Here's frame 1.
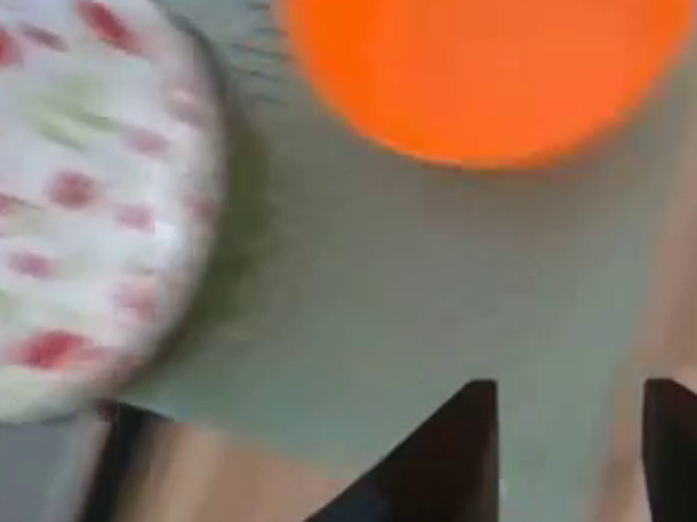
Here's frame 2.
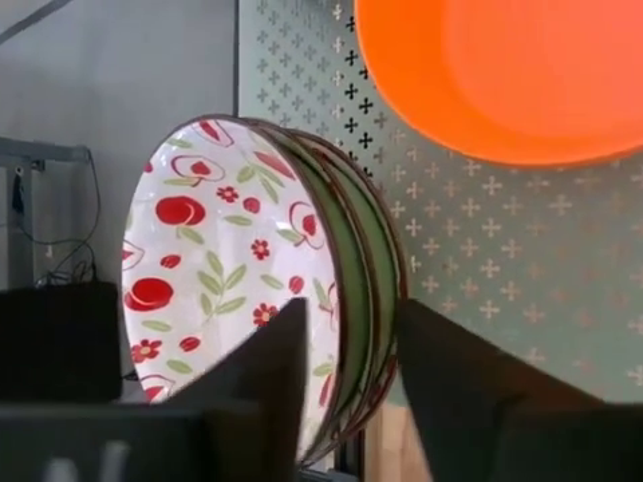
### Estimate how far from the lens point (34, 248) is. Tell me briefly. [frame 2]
Maybe 83.3 inches.

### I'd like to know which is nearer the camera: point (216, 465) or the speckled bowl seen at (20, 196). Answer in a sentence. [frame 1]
The speckled bowl seen at (20, 196) is closer.

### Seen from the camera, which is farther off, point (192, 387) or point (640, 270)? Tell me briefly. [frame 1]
Point (192, 387), by depth.

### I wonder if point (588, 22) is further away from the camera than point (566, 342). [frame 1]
No.

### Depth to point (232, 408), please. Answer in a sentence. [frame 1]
It's 16.5 inches away.

